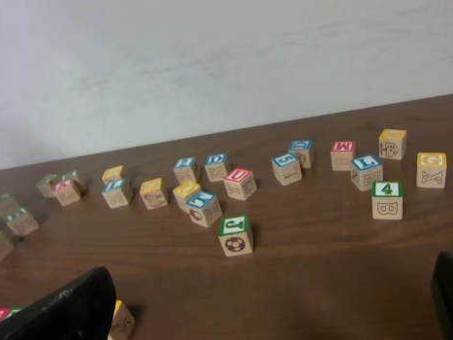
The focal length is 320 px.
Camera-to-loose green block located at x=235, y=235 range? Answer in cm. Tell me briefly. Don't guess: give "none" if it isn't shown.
About 32.6 cm from the camera.
